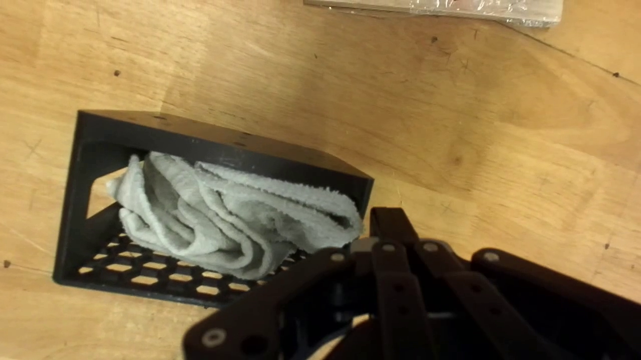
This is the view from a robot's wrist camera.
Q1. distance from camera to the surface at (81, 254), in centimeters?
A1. Estimated at 18.4 centimeters.

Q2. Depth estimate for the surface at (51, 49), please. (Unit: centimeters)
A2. Close to 26.1 centimeters.

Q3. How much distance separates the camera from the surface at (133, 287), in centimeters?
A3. Roughly 17.7 centimeters from the viewpoint.

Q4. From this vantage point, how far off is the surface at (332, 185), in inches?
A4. The camera is 7.0 inches from the surface at (332, 185).

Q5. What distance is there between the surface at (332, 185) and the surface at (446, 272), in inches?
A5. They're about 3.2 inches apart.

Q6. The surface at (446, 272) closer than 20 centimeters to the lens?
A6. yep

